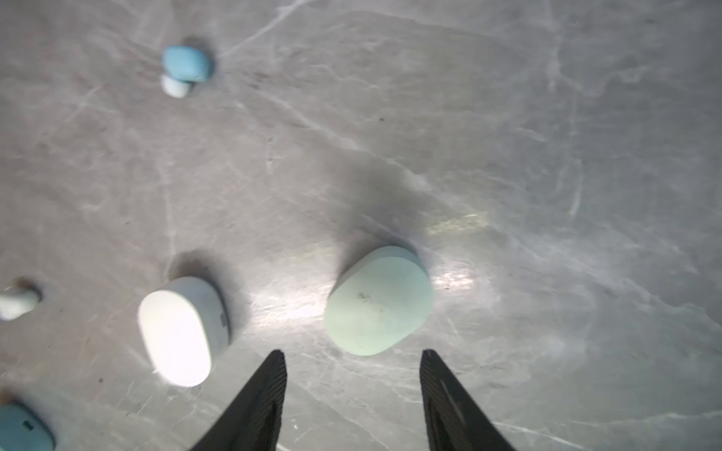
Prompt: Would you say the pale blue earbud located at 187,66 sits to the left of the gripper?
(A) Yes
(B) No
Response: A

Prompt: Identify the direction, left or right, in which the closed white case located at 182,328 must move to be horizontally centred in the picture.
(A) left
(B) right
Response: B

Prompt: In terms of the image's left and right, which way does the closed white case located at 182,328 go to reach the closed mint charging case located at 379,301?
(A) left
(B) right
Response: B

